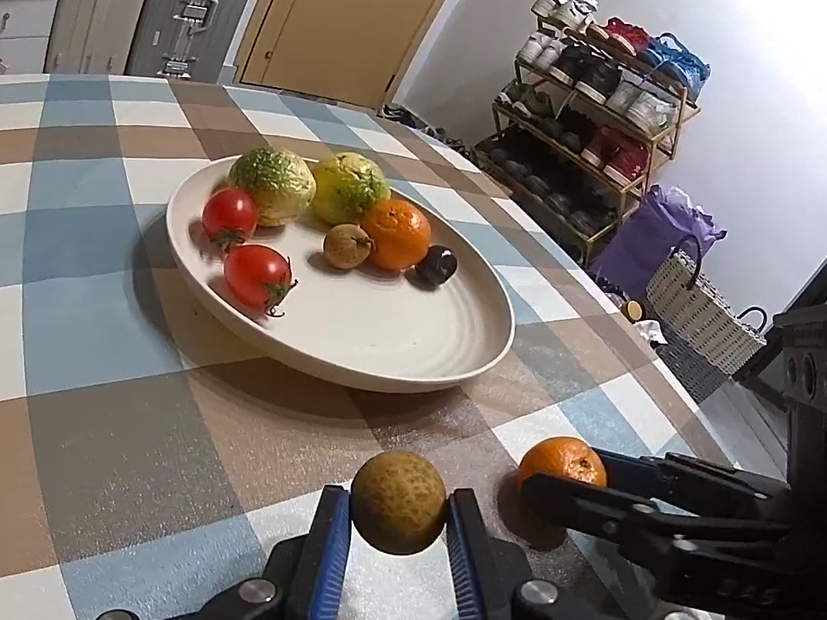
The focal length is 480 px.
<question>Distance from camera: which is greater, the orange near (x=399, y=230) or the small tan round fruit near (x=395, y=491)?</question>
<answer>The orange.</answer>
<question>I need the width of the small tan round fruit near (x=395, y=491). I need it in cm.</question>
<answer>I'd estimate 2.5 cm.</answer>
